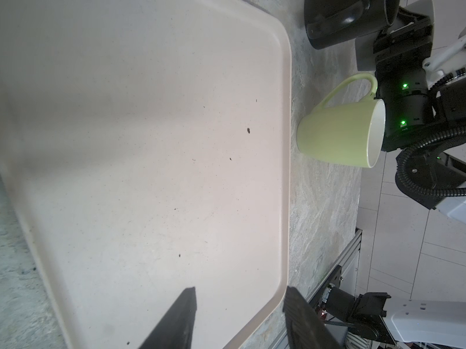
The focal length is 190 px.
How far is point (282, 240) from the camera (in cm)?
32.4
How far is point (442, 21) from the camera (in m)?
0.48
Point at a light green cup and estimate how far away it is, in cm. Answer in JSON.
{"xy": [340, 133], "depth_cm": 25.9}
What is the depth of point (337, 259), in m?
0.57
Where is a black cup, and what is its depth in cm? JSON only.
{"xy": [338, 21], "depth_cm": 24.9}
